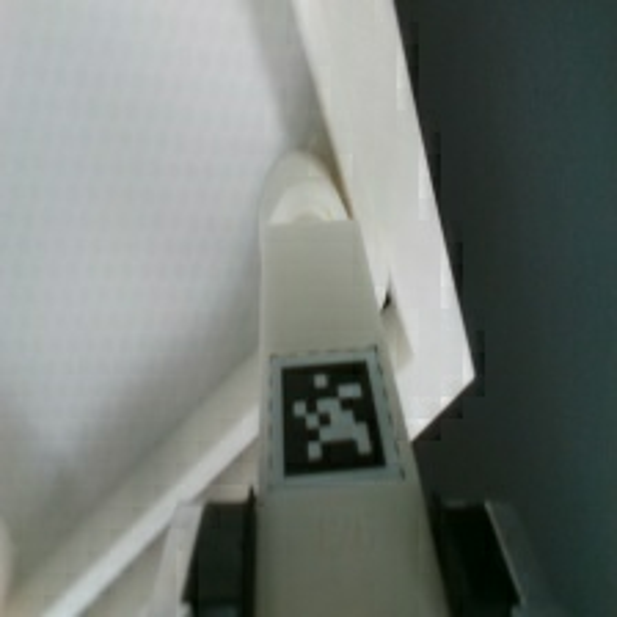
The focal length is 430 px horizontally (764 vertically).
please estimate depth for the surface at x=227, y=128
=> 0.166m
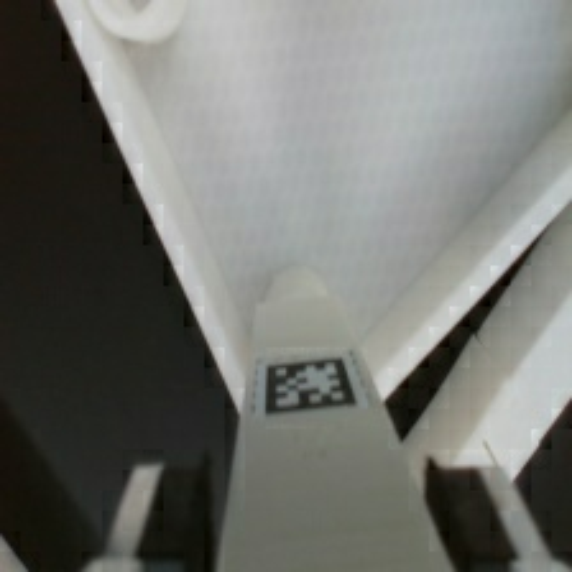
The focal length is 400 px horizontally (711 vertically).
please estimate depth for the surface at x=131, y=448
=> 0.192m
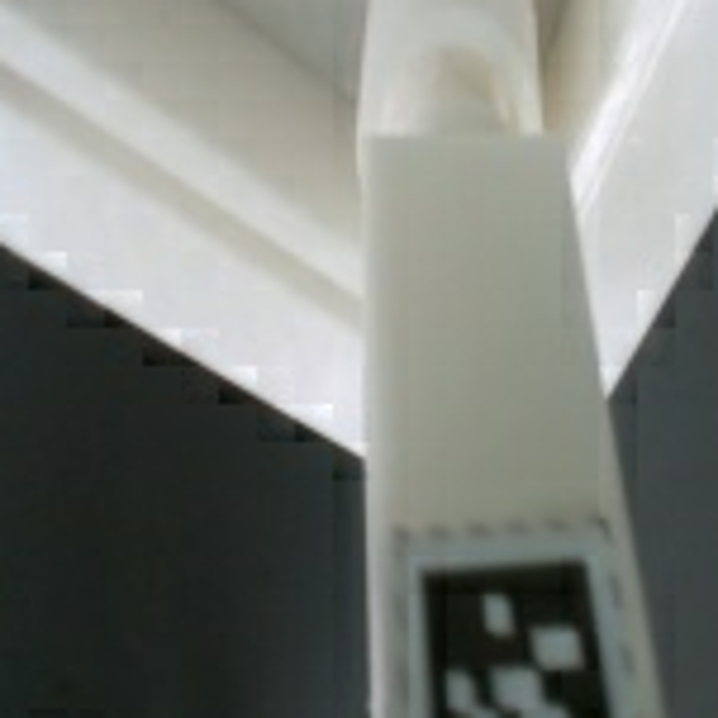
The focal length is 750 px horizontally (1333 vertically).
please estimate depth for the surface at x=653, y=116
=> 0.127m
